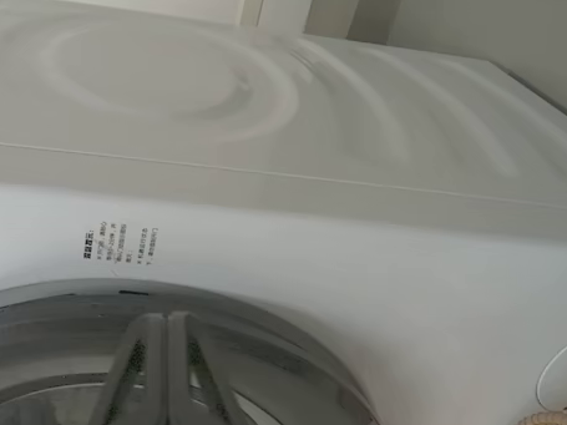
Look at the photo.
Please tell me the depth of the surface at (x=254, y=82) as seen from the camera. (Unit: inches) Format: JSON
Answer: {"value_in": 23.9}
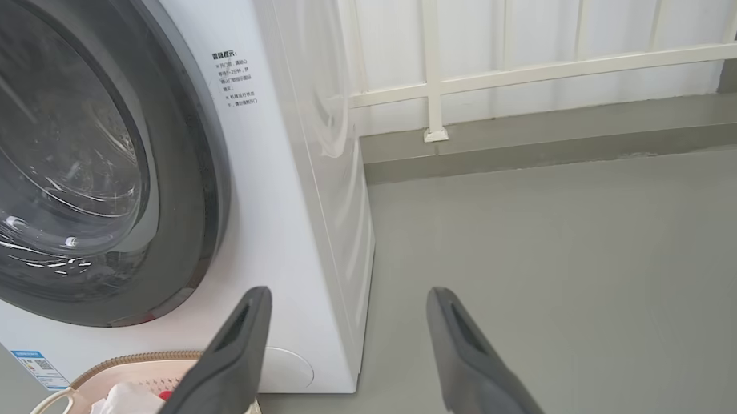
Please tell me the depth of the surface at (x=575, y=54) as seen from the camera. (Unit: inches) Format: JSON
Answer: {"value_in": 48.2}
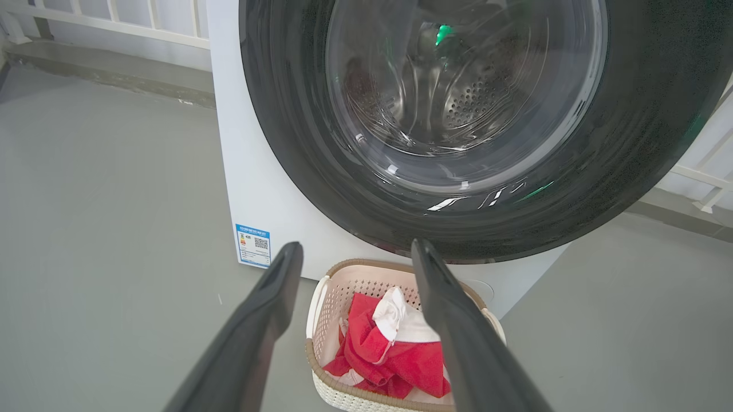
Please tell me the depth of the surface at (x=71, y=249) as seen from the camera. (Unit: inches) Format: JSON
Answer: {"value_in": 20.6}
